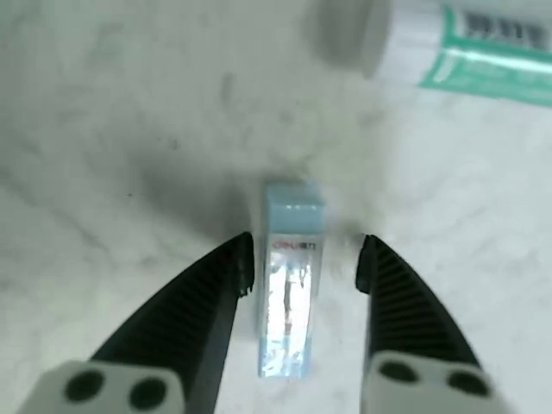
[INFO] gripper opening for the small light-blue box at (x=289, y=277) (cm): 1.8
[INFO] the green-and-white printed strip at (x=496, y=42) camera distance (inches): 4.1
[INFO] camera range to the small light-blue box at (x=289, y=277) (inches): 4.8
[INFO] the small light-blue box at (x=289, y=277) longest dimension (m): 0.067
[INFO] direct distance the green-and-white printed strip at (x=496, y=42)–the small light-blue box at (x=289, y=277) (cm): 8.8
